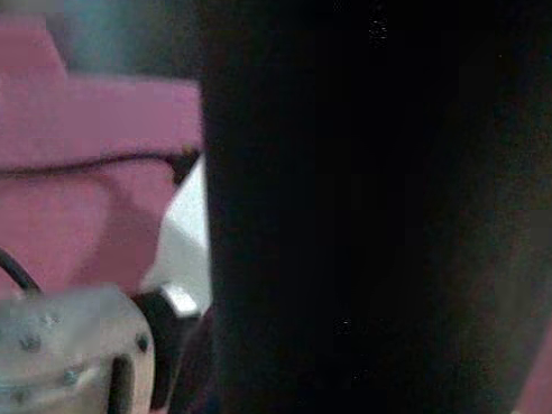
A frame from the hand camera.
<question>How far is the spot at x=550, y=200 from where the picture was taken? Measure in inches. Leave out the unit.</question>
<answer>2.0</answer>
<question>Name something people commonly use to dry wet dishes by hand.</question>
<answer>A dish towel</answer>
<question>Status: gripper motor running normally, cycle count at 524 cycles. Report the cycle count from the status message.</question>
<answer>The cycle count is 524 cycles.</answer>
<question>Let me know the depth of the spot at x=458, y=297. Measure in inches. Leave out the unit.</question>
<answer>2.0</answer>
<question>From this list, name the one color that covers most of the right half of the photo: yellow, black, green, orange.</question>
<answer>Black</answer>
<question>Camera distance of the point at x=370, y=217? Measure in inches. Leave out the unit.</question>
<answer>1.9</answer>
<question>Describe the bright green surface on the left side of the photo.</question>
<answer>The surface on the left is pink, not bright green.</answer>
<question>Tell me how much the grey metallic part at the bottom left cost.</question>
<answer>Can't tell from a photo.</answer>
